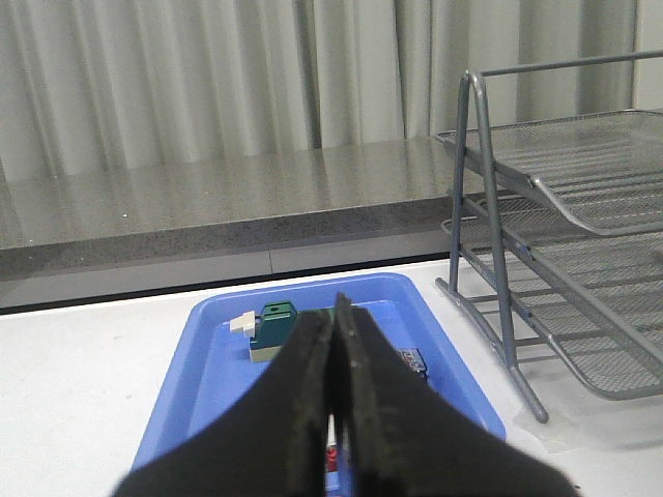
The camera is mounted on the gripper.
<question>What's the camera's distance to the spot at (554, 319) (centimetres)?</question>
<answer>approximately 52.3 cm</answer>
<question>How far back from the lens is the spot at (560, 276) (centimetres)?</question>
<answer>approximately 35.3 cm</answer>
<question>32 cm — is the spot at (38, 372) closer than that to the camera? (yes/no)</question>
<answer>no</answer>
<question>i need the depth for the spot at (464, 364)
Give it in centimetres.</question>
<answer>approximately 43.7 cm</answer>
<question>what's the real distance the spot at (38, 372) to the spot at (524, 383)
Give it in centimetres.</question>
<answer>approximately 50.2 cm</answer>
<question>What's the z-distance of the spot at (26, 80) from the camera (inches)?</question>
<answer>approximately 48.0 in</answer>
